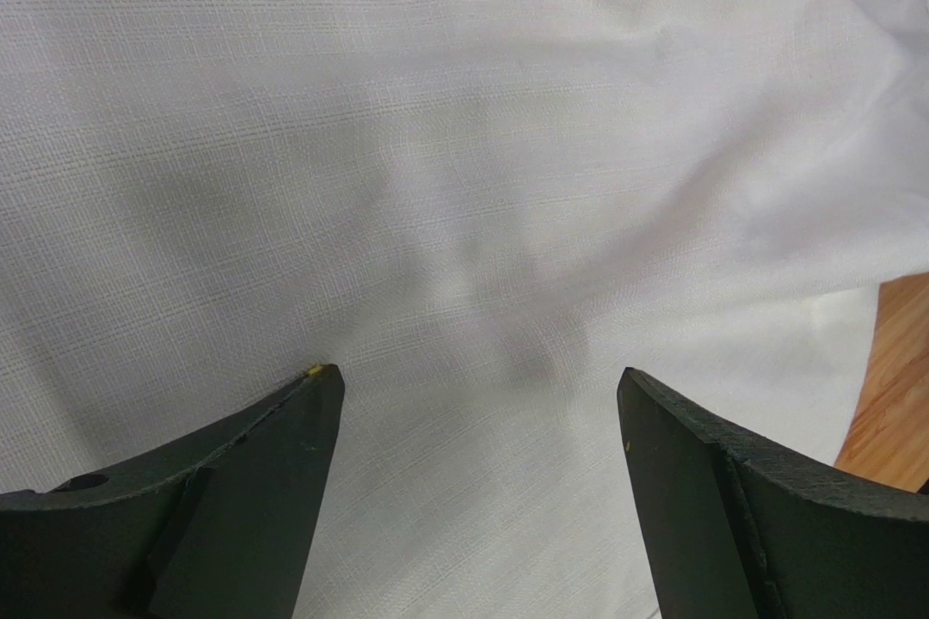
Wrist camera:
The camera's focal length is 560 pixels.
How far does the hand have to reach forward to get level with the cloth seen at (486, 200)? 2.4 in
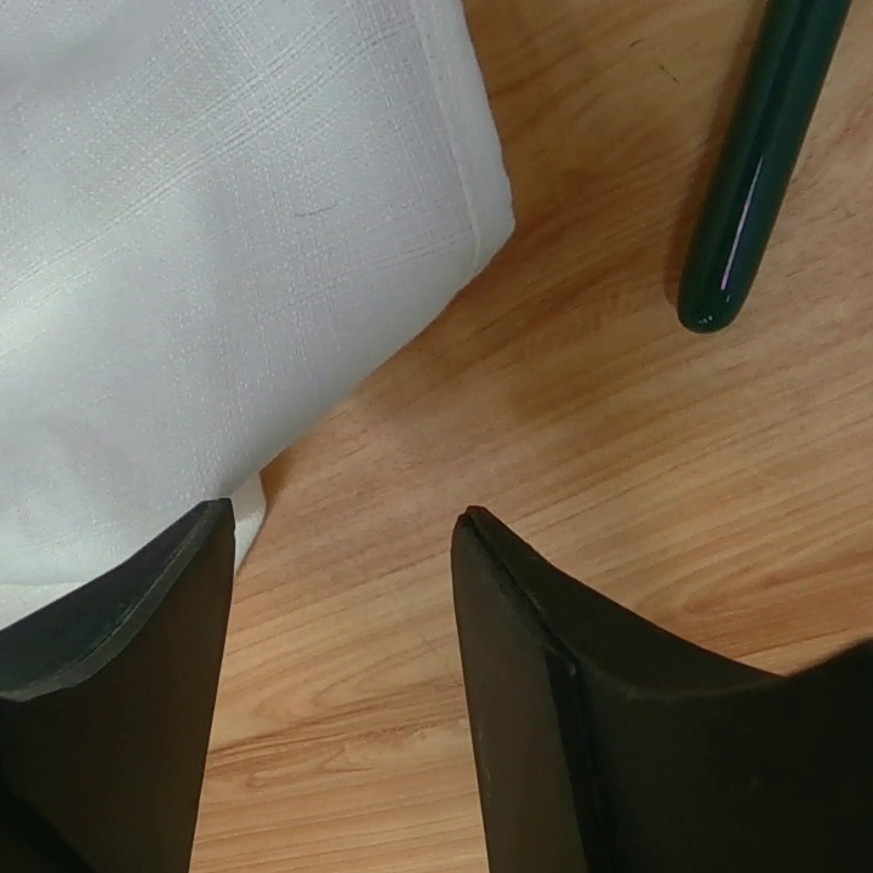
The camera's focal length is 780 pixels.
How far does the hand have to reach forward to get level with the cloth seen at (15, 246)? 2.6 in
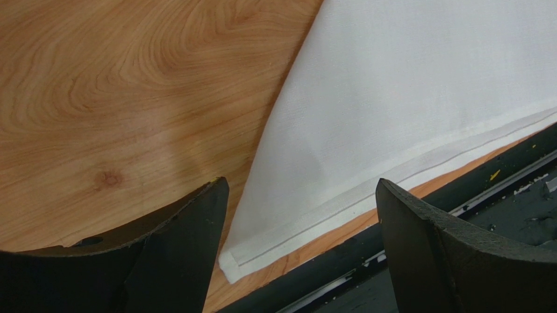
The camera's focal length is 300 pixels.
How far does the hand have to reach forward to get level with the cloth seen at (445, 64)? 4.5 in
